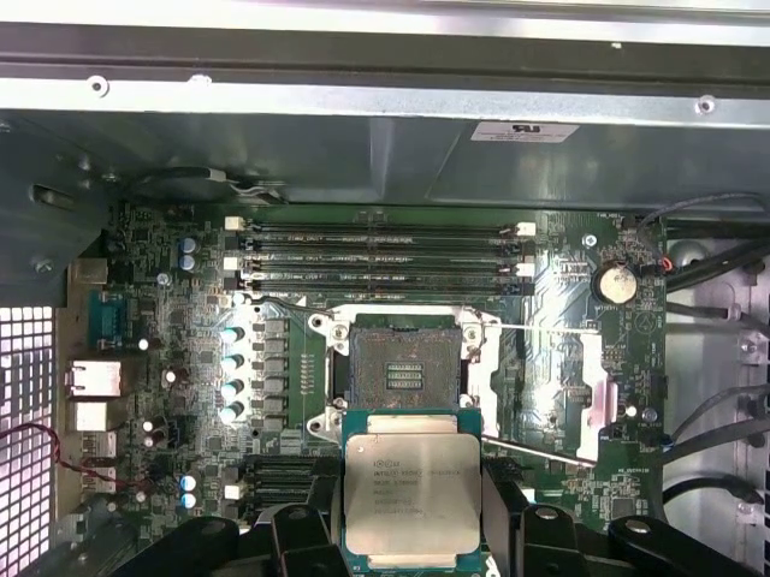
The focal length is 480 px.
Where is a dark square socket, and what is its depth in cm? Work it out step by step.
Location: (406, 364)
Edge pixels: (351, 368), (460, 368)
Size in pixels = 460 - 351 = 109 px
Physical size ~ 5.8 cm
Distance = focal length * physical size / size in pixels = 480 * 5.8 / 109 = 25.5 cm
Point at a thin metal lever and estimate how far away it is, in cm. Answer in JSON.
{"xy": [548, 328], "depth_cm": 25.9}
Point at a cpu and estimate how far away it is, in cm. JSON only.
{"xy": [409, 493], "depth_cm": 14.5}
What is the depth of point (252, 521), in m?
0.24
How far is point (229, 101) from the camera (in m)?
0.11
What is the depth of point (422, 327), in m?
0.26
